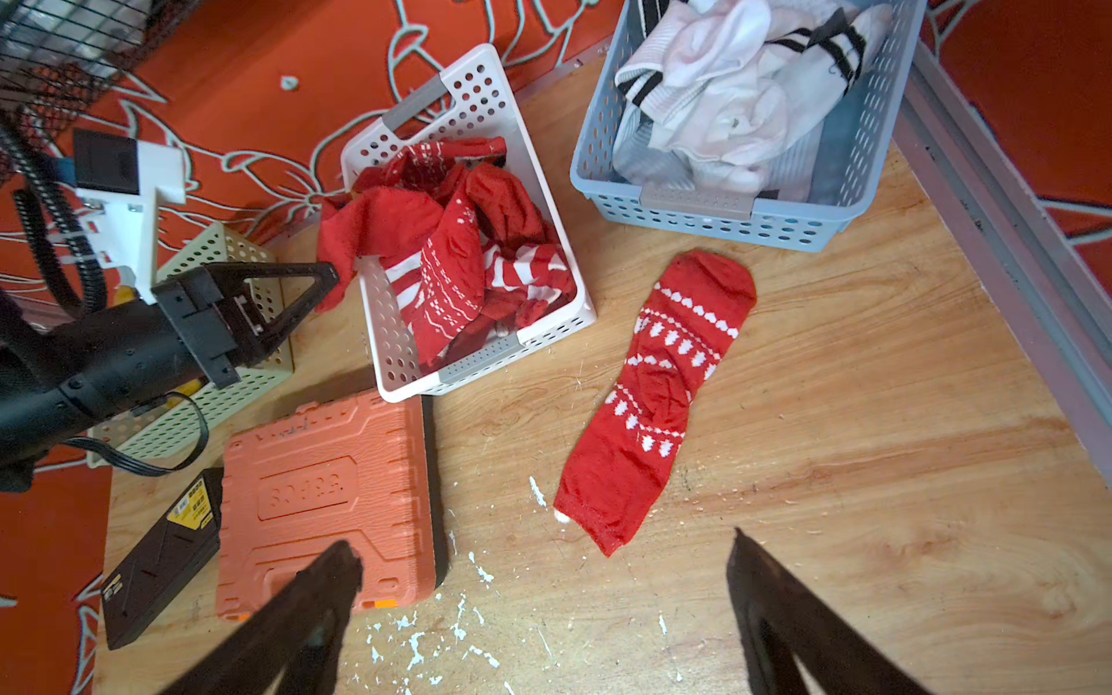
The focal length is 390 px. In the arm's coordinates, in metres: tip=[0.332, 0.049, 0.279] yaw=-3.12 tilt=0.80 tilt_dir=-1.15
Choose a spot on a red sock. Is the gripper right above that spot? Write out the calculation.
Red sock: pixel (701, 302)
Spot straight below the gripper: (658, 485)
Gap right in the picture ≈ 0.045 m
Gap up in the picture ≈ 0.143 m
Picture right, in the arm's axes = (cos(yaw), sin(yaw)) = (cos(-3.12), sin(-3.12)) = (-1.000, -0.022)
Picture up, in the arm's axes = (-sin(yaw), cos(yaw)) = (0.022, -1.000)
Move = gap right × picture right + gap up × picture up = 0.045 × (-1.000, -0.022) + 0.143 × (0.022, -1.000) = (-0.042, -0.144) m
New position = tip + move = (0.332, 0.049) + (-0.042, -0.144) = (0.290, -0.095) m
Length of the move = √((-0.042)² + (-0.144)²) = 0.150 m
Lined up (within 0.02 m)? 0.150 ≥ 0.02, so no
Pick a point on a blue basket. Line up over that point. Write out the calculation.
Blue basket: pixel (689, 206)
Spot straight below the gripper: (658, 485)
Gap right in the picture ≈ 0.042 m
Gap up in the picture ≈ 0.189 m
Picture right, in the arm's axes = (cos(yaw), sin(yaw)) = (cos(-3.12), sin(-3.12)) = (-1.000, -0.022)
Picture up, in the arm's axes = (-sin(yaw), cos(yaw)) = (0.022, -1.000)
Move = gap right × picture right + gap up × picture up = 0.042 × (-1.000, -0.022) + 0.189 × (0.022, -1.000) = (-0.038, -0.190) m
New position = tip + move = (0.332, 0.049) + (-0.038, -0.190) = (0.294, -0.141) m
Length of the move = √((-0.038)² + (-0.190)²) = 0.194 m
Lined up already (within 0.02 m)? 0.194 ≥ 0.02, so no
